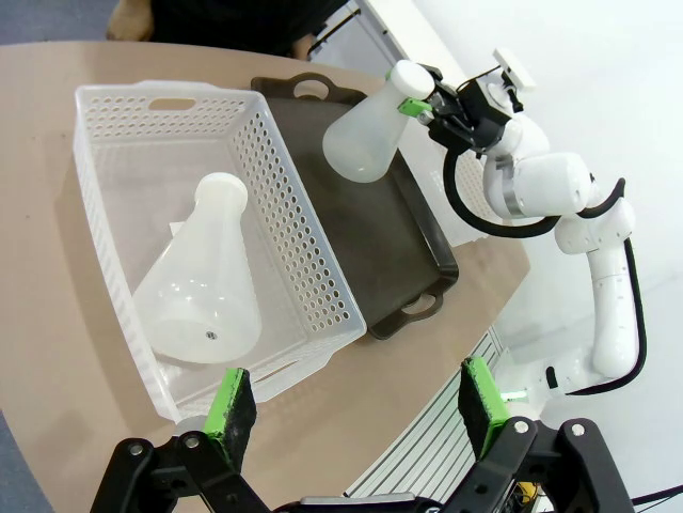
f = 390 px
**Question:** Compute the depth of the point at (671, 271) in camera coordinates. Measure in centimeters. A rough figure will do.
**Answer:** 116 centimetres

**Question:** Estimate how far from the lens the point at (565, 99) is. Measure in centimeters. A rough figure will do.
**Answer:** 130 centimetres

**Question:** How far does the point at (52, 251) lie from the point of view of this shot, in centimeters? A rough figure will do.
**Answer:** 26 centimetres

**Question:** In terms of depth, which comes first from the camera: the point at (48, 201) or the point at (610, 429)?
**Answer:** the point at (48, 201)

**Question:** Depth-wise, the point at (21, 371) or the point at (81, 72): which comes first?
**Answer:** the point at (21, 371)

